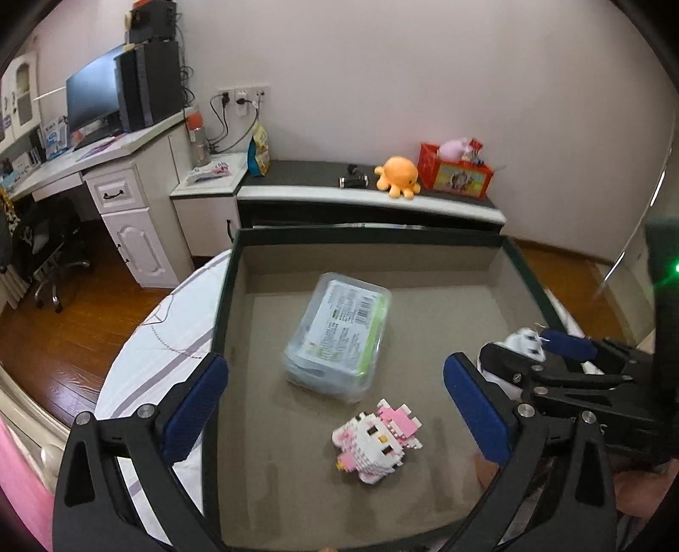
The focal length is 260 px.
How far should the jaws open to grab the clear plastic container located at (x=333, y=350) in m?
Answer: roughly 0.057 m
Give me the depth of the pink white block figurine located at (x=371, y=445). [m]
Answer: roughly 0.129 m
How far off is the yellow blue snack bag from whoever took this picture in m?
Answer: roughly 1.000 m
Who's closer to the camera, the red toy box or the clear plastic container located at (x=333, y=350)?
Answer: the clear plastic container
